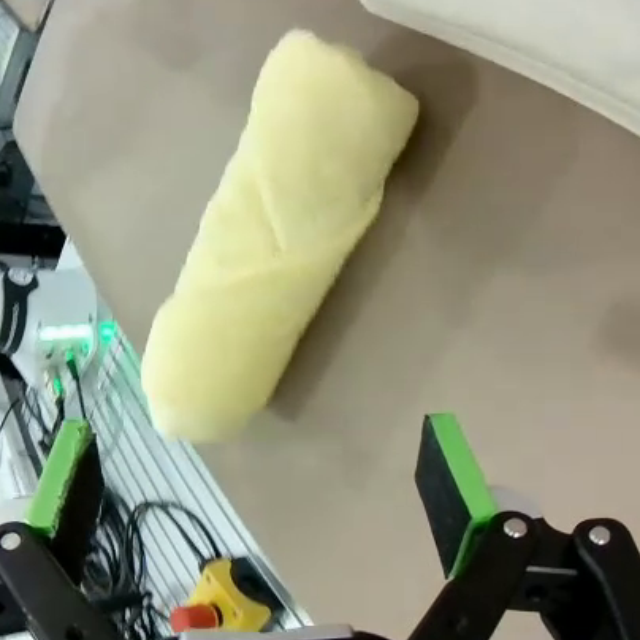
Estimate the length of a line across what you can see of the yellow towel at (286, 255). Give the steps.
True span: about 7.5 cm
Opposite edges: (201, 218), (336, 277)
Apparent span = sqrt((336 - 201)^2 + (277 - 218)^2) = 147 px
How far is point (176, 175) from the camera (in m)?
0.45
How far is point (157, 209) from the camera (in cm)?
46.2
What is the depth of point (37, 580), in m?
0.08
